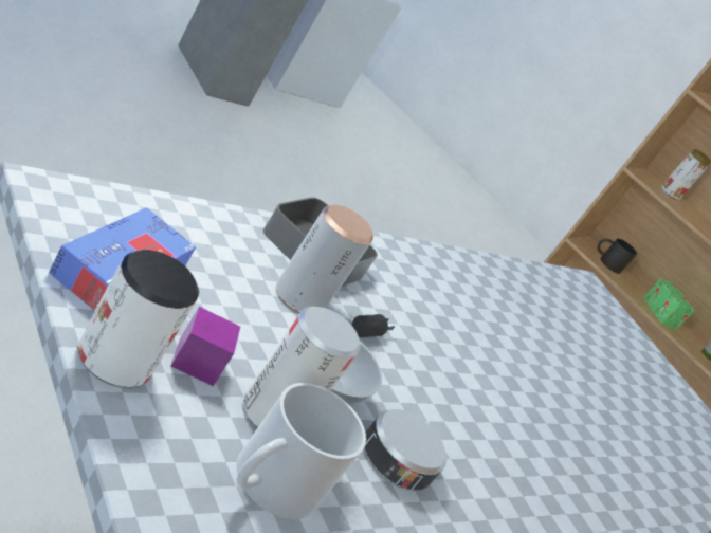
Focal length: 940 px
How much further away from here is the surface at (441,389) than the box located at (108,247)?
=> ~202 mm
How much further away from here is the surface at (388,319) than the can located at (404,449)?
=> ~221 mm
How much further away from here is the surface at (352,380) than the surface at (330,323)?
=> ~148 mm
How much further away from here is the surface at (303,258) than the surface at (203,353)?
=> ~174 mm
